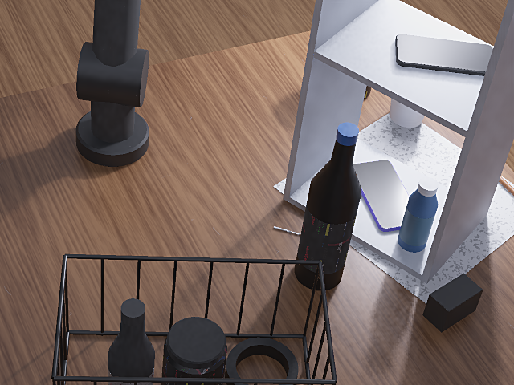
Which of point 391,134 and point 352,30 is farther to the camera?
point 391,134

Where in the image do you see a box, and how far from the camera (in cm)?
(452, 302), 164.5 cm

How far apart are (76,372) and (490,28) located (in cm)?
254.2

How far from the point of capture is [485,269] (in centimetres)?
177.2

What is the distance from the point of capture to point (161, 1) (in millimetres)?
3645

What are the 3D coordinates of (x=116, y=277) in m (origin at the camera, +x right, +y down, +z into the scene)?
(-0.216, 0.130, 1.682)

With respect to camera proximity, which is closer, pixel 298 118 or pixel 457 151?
pixel 298 118

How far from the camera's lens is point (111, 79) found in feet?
5.717

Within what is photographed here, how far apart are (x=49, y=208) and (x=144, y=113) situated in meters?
0.284

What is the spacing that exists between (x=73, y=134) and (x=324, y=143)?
435 millimetres

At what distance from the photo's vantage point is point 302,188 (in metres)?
1.844

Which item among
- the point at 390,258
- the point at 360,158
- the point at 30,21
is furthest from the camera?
the point at 30,21

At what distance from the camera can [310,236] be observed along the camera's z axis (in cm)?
163.4

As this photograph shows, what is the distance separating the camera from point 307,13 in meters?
3.679

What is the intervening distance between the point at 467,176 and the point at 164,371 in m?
0.522

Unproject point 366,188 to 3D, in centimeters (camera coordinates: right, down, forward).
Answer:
(18.4, -0.6, 184.6)

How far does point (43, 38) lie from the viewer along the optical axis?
344.1 centimetres

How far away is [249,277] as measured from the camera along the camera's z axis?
1709 millimetres
